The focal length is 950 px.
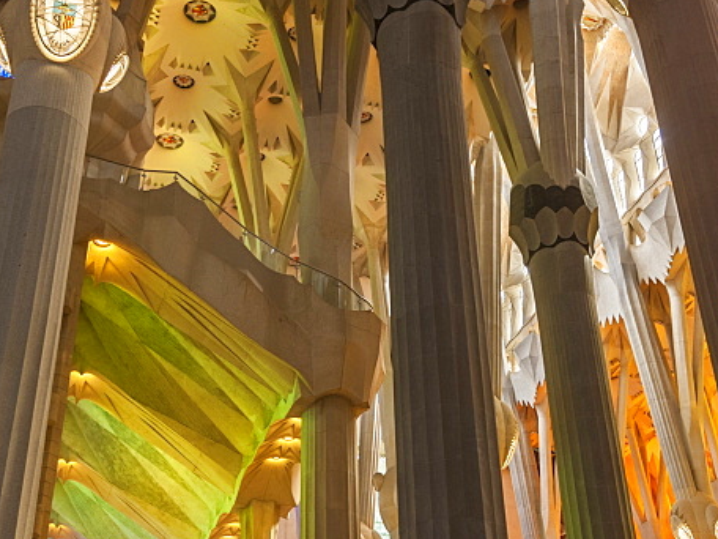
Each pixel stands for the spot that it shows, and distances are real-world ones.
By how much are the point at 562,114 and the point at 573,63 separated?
84 centimetres

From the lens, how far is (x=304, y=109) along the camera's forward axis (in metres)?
13.7

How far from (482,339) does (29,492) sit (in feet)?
11.6

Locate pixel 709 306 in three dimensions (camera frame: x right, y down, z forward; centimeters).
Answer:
(229, 25, 621)

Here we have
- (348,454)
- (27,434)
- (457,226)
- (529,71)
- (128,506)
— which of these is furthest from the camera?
(128,506)

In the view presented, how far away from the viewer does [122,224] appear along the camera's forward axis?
11112mm

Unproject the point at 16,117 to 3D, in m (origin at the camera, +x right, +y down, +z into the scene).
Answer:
(-2.68, -1.18, 7.56)

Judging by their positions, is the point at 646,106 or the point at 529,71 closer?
the point at 529,71

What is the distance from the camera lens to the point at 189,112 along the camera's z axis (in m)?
18.2

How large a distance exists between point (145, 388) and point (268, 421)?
2.53 m

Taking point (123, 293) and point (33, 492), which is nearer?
point (33, 492)

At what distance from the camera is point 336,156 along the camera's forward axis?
13.2 metres

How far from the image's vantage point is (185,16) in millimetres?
16538

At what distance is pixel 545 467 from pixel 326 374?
11423 mm

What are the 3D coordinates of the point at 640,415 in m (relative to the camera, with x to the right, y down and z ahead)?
(7.71, 4.00, 25.87)

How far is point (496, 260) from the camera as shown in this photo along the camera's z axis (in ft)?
52.8

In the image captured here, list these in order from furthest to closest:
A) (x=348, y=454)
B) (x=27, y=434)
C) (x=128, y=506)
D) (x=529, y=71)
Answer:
(x=128, y=506)
(x=529, y=71)
(x=348, y=454)
(x=27, y=434)

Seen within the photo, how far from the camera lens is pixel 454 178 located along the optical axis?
315 inches

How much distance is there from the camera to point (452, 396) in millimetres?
7074

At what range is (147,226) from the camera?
11.2 metres

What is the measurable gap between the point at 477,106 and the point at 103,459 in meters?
9.40

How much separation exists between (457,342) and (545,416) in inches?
621
